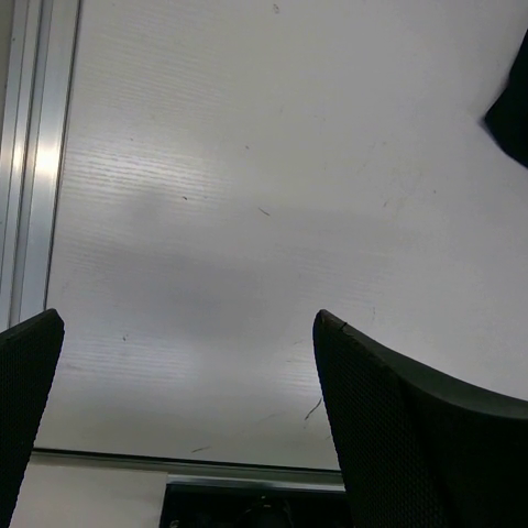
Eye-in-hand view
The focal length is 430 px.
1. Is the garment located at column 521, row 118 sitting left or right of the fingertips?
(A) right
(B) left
A
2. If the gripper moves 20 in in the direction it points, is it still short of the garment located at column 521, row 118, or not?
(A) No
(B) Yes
A
